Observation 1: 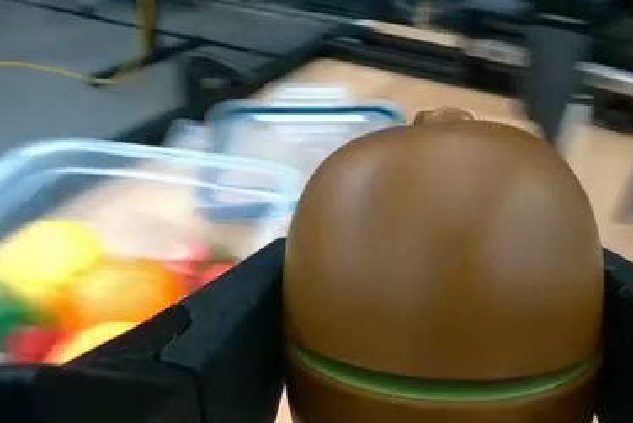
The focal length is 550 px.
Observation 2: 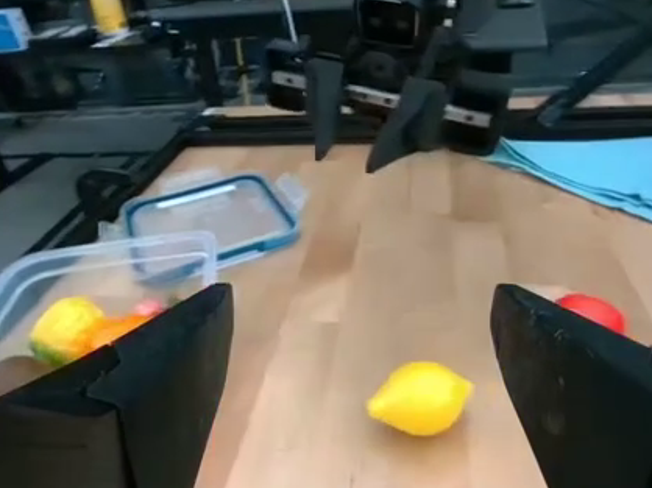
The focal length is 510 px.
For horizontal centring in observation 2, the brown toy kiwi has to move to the right.
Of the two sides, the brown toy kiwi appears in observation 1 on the right.
